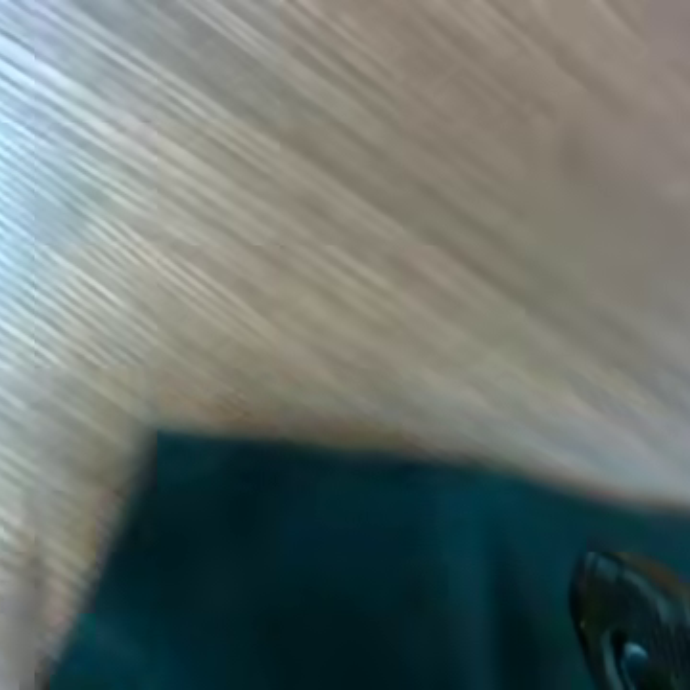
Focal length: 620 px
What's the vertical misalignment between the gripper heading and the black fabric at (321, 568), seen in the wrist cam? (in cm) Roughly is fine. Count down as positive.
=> +4
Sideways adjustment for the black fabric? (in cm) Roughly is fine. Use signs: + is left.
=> -1
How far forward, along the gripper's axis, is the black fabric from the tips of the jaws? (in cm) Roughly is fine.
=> 4
